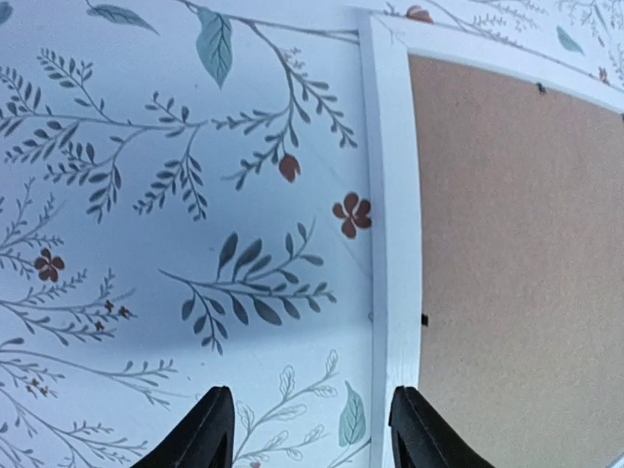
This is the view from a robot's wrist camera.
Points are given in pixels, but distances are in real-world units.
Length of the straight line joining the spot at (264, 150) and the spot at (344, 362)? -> 9.2 cm
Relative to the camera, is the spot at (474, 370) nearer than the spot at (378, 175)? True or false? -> False
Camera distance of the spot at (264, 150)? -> 12.7 cm
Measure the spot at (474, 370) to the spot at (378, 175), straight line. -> 10.9 cm
